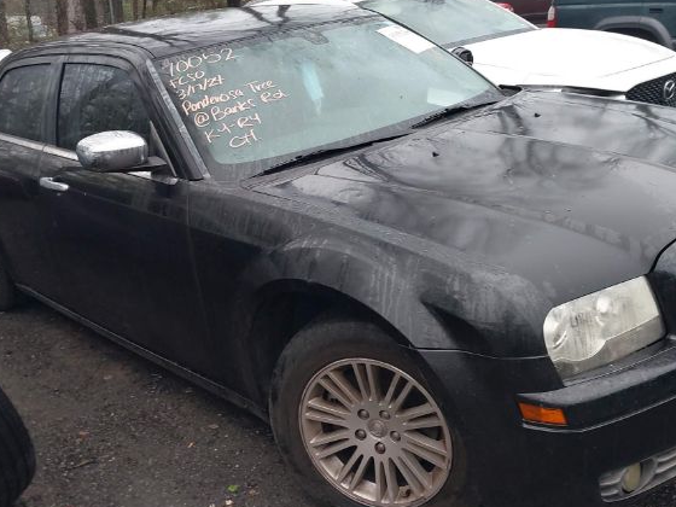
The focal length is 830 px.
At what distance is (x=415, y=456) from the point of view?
8.62ft

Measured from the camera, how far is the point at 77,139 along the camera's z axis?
3817mm

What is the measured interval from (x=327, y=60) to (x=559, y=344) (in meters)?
1.87

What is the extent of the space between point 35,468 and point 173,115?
1.39m

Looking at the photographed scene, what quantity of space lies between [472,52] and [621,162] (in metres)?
4.16

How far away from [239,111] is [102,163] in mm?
568

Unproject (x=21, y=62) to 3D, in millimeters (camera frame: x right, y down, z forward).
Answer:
(-1694, -1026, 4476)

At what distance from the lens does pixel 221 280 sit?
304 cm

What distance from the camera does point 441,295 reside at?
7.67ft

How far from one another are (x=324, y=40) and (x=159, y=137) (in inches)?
37.5

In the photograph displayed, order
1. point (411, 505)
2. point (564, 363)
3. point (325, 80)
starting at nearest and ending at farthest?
point (564, 363) < point (411, 505) < point (325, 80)

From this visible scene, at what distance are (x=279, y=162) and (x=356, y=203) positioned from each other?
20.9 inches

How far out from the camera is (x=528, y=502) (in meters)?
2.36

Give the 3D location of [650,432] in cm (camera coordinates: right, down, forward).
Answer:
(87, 50, 229)

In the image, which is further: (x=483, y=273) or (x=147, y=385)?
(x=147, y=385)

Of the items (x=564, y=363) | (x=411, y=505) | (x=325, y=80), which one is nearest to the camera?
(x=564, y=363)

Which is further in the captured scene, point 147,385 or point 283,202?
point 147,385

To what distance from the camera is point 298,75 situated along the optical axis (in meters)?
3.49

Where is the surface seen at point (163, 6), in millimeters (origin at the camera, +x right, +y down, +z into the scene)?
(-4855, -6886, 23070)

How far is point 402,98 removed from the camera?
11.9ft

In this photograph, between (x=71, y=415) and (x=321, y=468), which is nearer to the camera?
(x=321, y=468)

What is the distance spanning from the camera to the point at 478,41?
714cm

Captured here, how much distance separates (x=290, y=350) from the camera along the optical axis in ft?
9.17
